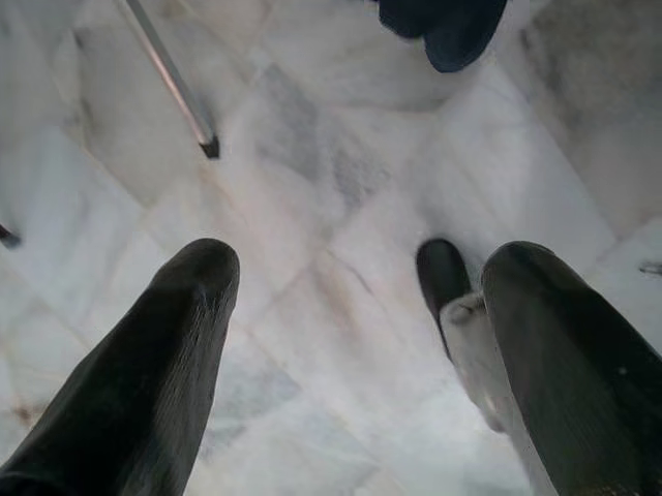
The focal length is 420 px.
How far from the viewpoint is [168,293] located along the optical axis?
0.240 feet

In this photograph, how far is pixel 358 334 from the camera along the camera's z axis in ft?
2.160

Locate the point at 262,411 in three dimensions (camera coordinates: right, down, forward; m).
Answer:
(-0.114, 0.272, 0.700)

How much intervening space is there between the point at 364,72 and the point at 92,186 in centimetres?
51.3

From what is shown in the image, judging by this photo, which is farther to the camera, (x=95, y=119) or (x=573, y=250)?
(x=95, y=119)

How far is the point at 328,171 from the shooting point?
63.2cm

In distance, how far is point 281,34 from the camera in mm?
618

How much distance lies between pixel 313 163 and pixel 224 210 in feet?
0.544

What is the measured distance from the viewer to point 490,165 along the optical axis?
588 mm

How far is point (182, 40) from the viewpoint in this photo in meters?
0.647

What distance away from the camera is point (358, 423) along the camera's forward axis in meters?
0.662

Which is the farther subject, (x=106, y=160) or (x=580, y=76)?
(x=106, y=160)

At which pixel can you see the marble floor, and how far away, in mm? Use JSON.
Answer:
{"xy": [310, 207], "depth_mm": 644}

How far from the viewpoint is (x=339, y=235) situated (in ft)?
2.102

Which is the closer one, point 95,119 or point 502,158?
point 502,158

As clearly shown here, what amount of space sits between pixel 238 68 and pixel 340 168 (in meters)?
0.224

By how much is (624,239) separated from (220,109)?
62.2 centimetres

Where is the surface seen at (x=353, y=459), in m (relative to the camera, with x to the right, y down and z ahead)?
(0.039, 0.338, 0.669)
